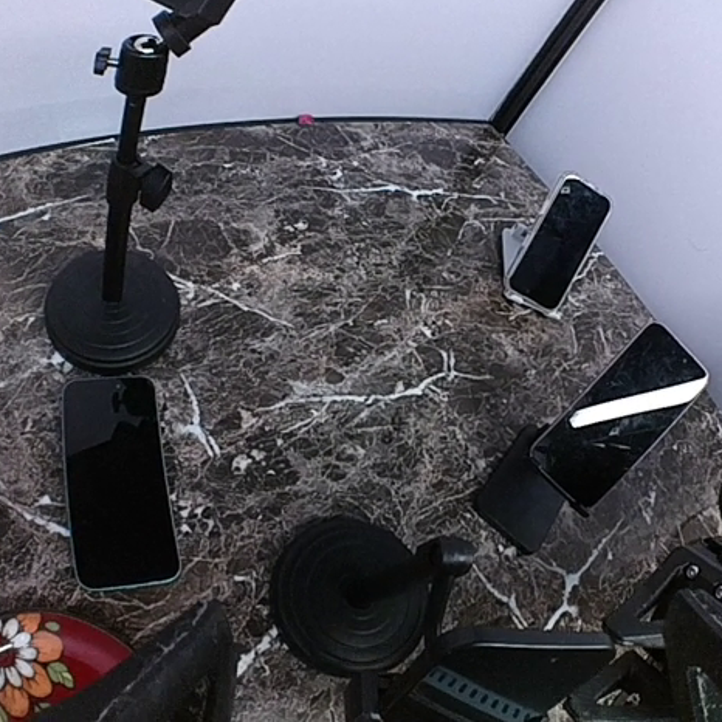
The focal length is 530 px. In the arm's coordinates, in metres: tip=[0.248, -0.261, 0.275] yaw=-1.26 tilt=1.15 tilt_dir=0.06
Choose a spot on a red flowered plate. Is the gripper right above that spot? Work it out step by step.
Red flowered plate: at (25, 660)
Going straight down, the gripper lands at: (251, 671)
Error right in the picture ≈ -0.141 m
Error up in the picture ≈ -0.027 m, ignoring height (the point only appears above the landing spot because of the viewpoint)
Picture right, in the arm's axes = (cos(yaw), sin(yaw)) = (cos(-1.26), sin(-1.26)) = (0.306, -0.952)
Picture up, in the arm's axes = (-sin(yaw), cos(yaw)) = (0.952, 0.306)
Move = error right × picture right + error up × picture up = -0.141 × (0.306, -0.952) + (-0.027) × (0.952, 0.306) = (-0.069, 0.126) m
New position = tip + move = (0.248, -0.261) + (-0.069, 0.126) = (0.179, -0.135) m
Length of the move = √((-0.069)² + 0.126²) = 0.144 m
Lined up (within 0.02 m)? 0.144 ≥ 0.02, so no
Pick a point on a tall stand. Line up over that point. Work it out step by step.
Tall stand: at (110, 304)
Going straight down, the gripper lands at: (251, 671)
Error right in the picture ≈ -0.155 m
Error up in the picture ≈ 0.228 m
Picture right, in the arm's axes = (cos(yaw), sin(yaw)) = (cos(-1.26), sin(-1.26)) = (0.306, -0.952)
Picture up, in the arm's axes = (-sin(yaw), cos(yaw)) = (0.952, 0.306)
Move = error right × picture right + error up × picture up = -0.155 × (0.306, -0.952) + 0.228 × (0.952, 0.306) = (0.170, 0.217) m
New position = tip + move = (0.248, -0.261) + (0.170, 0.217) = (0.418, -0.044) m
Length of the move = √(0.170² + 0.217²) = 0.276 m
Lined up before the move (within 0.02 m)? 0.276 ≥ 0.02, so no
